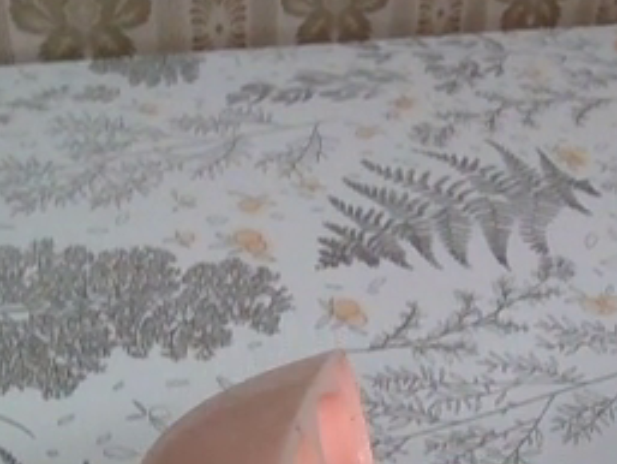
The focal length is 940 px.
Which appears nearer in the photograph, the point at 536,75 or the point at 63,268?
the point at 63,268

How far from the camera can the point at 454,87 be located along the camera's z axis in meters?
0.54

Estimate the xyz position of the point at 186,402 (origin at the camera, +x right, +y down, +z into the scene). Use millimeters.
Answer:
(-42, 59, 332)

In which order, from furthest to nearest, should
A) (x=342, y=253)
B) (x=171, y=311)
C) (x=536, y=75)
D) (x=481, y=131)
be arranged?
(x=536, y=75) > (x=481, y=131) > (x=342, y=253) > (x=171, y=311)

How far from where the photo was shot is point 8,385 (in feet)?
1.10

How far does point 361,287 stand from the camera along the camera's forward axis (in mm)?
389

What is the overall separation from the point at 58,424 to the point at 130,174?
15.4cm

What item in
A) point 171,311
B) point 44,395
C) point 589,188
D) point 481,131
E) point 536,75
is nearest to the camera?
point 44,395

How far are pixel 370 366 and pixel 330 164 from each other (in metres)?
0.14

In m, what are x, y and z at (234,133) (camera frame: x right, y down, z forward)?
(-0.035, -0.047, 0.483)

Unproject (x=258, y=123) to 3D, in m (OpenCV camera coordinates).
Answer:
(-0.024, -0.053, 0.494)

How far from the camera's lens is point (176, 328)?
36.5 centimetres

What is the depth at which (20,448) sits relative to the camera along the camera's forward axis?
1.031 feet

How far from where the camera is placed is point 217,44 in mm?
566

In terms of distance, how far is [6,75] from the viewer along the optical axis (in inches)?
20.24

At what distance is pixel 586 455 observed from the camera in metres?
0.32

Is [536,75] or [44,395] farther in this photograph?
[536,75]

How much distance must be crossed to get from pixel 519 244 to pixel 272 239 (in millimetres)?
110

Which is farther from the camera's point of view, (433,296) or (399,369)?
(433,296)

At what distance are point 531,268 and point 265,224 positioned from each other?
11.8 centimetres

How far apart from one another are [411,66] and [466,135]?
0.08 m

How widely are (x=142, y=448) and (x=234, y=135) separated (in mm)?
204

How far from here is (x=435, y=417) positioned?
33.0cm
